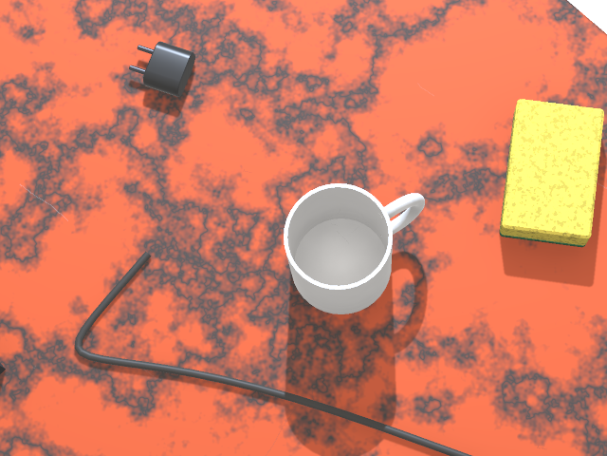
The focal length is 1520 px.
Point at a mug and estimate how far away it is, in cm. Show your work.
Location: (344, 245)
Edge pixels: (290, 214), (391, 262)
Span in pixels = √((391 − 290)² + (262 − 214)²) = 112 px
Real span ≈ 8.5 cm
Depth = focal length × real span / span in pixels = 1520 × 8.5 / 112 = 115.4 cm
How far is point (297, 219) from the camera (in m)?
1.183
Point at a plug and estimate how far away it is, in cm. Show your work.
Location: (167, 67)
Edge pixels: (153, 88), (168, 43)
Span in pixels = √((168 − 153)² + (88 − 43)²) = 47 px
Real span ≈ 4.0 cm
Depth = focal length × real span / span in pixels = 1520 × 4.0 / 47 = 129.4 cm
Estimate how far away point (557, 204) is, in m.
1.216
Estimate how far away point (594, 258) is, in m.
1.238
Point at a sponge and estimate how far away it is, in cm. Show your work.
Location: (552, 173)
Edge pixels: (544, 241), (560, 103)
Span in pixels = √((560 − 544)² + (241 − 103)²) = 139 px
Real span ≈ 11.2 cm
Depth = focal length × real span / span in pixels = 1520 × 11.2 / 139 = 122.5 cm
